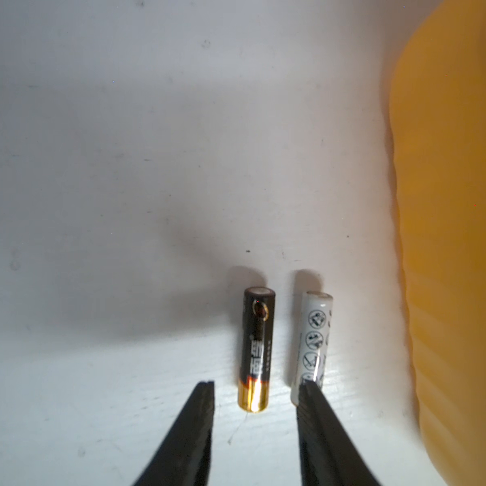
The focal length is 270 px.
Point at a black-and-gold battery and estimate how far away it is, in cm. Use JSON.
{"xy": [256, 353], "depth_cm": 11.6}
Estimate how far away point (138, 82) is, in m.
0.110
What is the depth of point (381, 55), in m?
0.124
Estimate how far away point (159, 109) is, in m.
0.112
